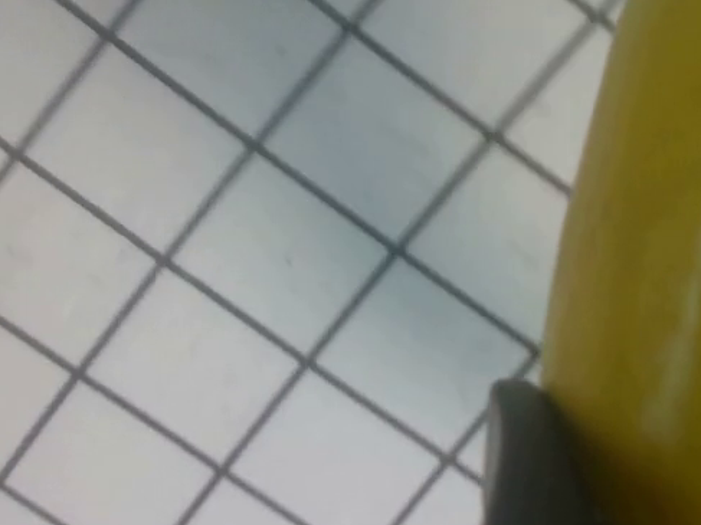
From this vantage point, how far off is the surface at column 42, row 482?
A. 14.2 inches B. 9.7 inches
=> B. 9.7 inches
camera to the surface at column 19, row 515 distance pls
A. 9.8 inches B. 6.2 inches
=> A. 9.8 inches
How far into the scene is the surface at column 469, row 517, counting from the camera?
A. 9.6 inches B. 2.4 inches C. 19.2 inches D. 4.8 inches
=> A. 9.6 inches
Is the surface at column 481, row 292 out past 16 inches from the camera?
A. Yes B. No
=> B. No
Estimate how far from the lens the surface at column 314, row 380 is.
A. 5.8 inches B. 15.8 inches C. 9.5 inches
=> C. 9.5 inches
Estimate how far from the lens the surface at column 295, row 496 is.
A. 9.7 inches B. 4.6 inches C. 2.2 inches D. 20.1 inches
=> A. 9.7 inches
